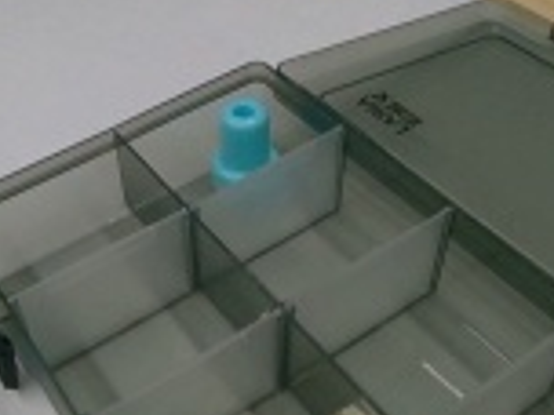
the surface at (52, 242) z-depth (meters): 0.285
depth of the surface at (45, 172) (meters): 0.265
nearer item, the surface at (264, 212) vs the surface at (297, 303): surface at (297, 303)
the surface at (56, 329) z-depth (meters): 0.242
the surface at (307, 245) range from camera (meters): 0.293
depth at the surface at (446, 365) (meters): 0.259
